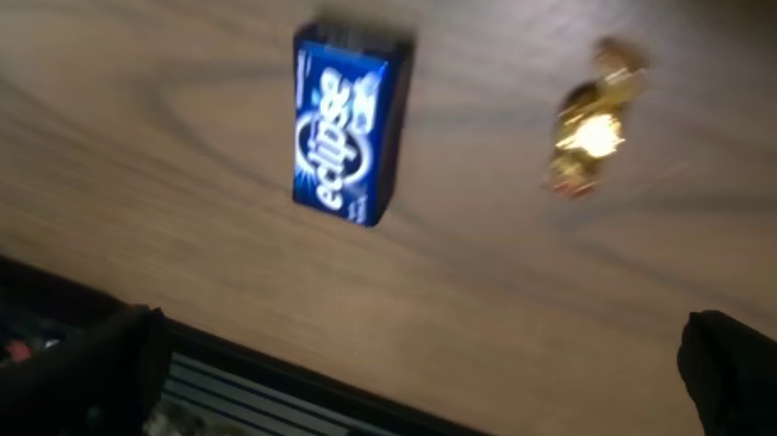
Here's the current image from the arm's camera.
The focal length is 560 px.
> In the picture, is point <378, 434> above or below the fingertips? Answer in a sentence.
In the picture, point <378, 434> is below the fingertips.
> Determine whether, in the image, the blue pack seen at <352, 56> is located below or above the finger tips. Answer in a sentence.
In the image, the blue pack seen at <352, 56> is above the finger tips.
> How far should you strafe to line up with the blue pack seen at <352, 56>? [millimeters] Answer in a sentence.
The lateral offset of the blue pack seen at <352, 56> from the gripper fingertips is 29 mm to the left.
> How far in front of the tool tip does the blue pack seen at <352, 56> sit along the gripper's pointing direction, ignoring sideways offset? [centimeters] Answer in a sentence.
Depth-wise, along the approach, the blue pack seen at <352, 56> lies in front of the fingers by 10.7 cm.
